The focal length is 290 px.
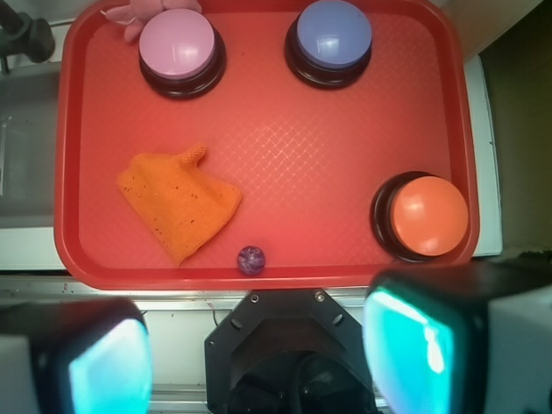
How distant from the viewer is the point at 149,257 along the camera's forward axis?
0.898 ft

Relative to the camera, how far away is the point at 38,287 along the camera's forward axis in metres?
0.265

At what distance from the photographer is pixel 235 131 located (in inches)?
11.36

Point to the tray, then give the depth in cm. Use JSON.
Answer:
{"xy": [338, 207], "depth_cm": 29.2}

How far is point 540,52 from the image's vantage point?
250 mm

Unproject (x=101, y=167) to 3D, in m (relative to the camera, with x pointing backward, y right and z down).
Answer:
(-0.276, -0.171, -0.039)

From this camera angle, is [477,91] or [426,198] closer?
[426,198]

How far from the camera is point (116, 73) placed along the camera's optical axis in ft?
0.928

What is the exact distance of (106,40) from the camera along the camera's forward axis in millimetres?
284

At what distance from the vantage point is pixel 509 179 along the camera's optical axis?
0.974 ft

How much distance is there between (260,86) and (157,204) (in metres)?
0.154

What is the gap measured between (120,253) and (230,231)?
10.9 centimetres

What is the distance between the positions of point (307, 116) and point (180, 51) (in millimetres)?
134

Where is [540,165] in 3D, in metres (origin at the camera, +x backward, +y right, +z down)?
(-0.262, 0.250, -0.039)

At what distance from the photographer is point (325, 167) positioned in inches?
11.56

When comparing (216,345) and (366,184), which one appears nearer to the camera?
(216,345)

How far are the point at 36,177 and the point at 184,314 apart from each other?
0.204 m
